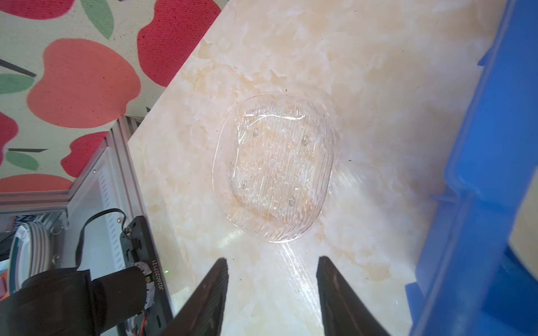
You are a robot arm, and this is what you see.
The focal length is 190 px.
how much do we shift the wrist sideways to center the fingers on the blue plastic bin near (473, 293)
73 millimetres to the right
